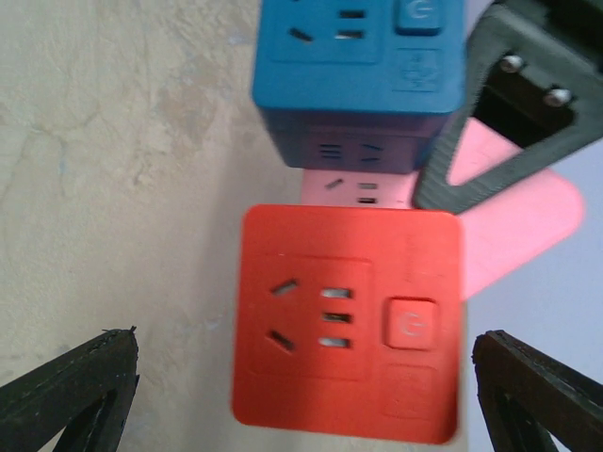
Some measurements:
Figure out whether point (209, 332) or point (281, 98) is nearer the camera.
point (281, 98)
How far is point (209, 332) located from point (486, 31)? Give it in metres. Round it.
0.22 m
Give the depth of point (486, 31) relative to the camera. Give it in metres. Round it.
0.14 m
